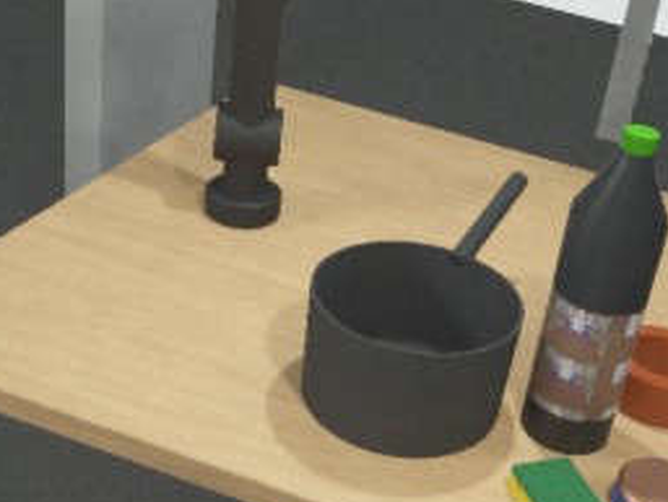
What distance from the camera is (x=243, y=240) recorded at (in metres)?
1.32

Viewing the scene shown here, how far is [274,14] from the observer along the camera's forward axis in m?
1.22

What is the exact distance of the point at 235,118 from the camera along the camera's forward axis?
129.0 centimetres

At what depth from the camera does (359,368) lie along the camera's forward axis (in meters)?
0.97

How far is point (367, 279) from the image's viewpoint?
1123 millimetres

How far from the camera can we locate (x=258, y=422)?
1.02 m

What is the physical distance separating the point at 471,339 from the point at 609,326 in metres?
0.20

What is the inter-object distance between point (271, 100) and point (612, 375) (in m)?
0.52

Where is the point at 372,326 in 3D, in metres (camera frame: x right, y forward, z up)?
(0.041, 1.154, -0.078)

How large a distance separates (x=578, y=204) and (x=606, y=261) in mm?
56

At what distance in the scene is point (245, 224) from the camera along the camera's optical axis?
133.2 cm

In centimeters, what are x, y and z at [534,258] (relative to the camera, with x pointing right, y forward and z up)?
(24.6, 135.9, -1.0)

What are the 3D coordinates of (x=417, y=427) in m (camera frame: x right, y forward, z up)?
(0.073, 0.982, -0.156)

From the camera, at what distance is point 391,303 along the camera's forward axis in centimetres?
114.4

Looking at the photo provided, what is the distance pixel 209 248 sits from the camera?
4.235 feet
